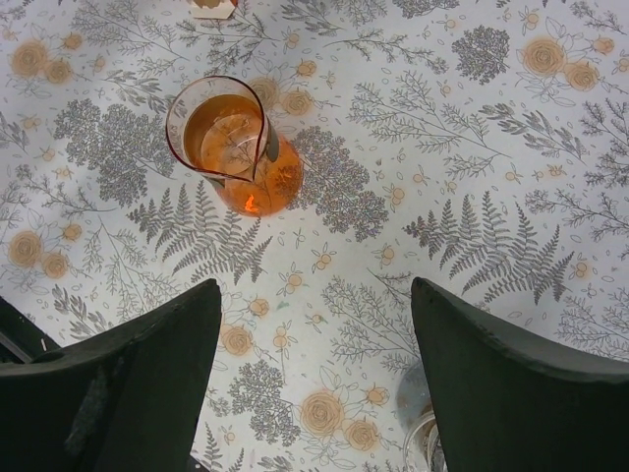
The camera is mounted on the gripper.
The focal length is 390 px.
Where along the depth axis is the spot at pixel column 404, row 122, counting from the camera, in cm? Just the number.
38.8
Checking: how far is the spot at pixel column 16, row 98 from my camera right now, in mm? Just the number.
436
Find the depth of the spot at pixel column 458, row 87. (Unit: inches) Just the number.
15.2
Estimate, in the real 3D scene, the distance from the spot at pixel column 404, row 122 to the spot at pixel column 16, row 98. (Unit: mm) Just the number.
437
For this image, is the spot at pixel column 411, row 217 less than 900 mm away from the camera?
yep
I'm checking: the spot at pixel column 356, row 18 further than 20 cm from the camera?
yep
